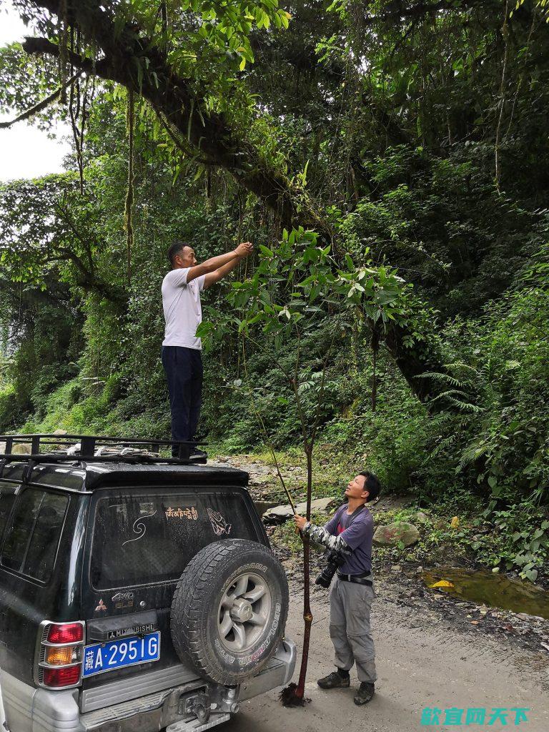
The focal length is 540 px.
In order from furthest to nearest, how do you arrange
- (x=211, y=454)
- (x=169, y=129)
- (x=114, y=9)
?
(x=211, y=454), (x=169, y=129), (x=114, y=9)

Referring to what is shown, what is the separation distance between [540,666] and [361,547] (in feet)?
5.29

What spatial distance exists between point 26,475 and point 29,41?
474 cm

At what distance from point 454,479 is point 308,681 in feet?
12.3

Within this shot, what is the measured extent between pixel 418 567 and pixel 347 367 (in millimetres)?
5738

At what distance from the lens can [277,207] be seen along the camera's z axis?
685 cm

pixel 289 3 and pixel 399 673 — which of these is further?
pixel 289 3

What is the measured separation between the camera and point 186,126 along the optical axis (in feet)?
19.8

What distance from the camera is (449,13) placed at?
1058 centimetres

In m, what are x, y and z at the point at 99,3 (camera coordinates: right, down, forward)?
(-1.66, -3.43, 5.13)

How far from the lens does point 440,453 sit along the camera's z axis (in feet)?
23.1

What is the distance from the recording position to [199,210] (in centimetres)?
1377

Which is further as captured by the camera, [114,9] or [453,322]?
[453,322]

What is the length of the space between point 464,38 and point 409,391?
25.0 feet

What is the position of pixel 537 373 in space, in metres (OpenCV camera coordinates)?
(3.05, 0.09, 6.27)

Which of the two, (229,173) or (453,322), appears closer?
(229,173)

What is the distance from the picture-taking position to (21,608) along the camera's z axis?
2.59m

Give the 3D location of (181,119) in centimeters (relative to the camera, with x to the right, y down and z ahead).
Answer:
(-103, -272, 598)

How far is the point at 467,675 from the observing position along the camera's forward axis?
3775 mm

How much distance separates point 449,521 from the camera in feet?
20.7

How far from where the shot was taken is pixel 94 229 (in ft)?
62.3

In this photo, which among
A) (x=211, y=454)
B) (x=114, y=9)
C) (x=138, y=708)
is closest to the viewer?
(x=138, y=708)

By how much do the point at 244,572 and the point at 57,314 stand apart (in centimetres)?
2689
